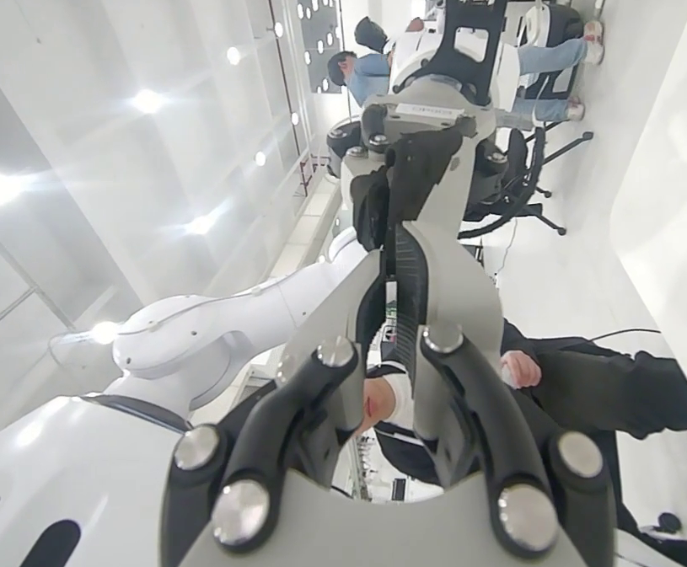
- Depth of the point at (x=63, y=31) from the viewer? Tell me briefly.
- Close to 3.31m.
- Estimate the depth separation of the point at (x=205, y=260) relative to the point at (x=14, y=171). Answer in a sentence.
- That's about 1.65m.
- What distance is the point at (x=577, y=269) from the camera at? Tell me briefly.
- 2.08m from the camera.
